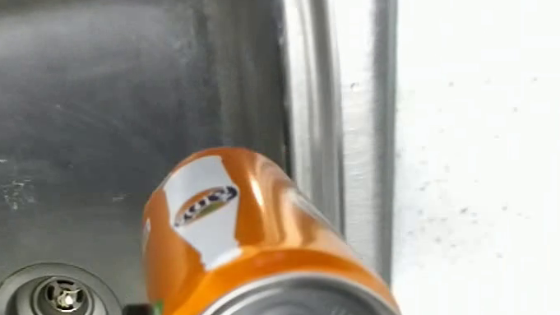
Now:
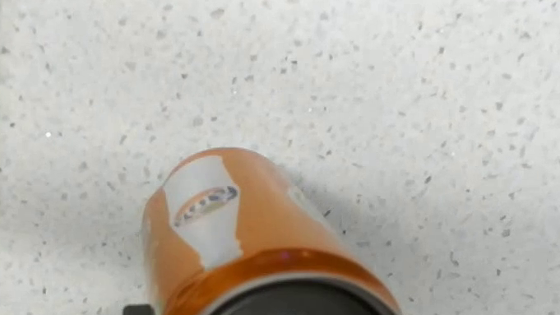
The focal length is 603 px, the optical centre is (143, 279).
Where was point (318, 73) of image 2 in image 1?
out of view
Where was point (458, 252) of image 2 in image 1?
out of view
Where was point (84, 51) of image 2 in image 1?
out of view
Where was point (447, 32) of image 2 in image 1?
out of view
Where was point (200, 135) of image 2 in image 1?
out of view
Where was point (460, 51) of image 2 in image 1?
out of view
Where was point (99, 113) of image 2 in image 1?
out of view
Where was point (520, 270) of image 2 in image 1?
out of view
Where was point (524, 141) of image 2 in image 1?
out of view
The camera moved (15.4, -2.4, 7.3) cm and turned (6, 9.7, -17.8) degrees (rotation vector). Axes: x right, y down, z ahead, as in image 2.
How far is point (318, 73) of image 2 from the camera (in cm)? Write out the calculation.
Match in image 1: out of view, so can't triangulate
Depth by eye ≈ 21.6 cm
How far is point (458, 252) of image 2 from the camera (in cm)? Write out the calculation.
Match in image 1: out of view, so can't triangulate
Depth by eye ≈ 24.2 cm
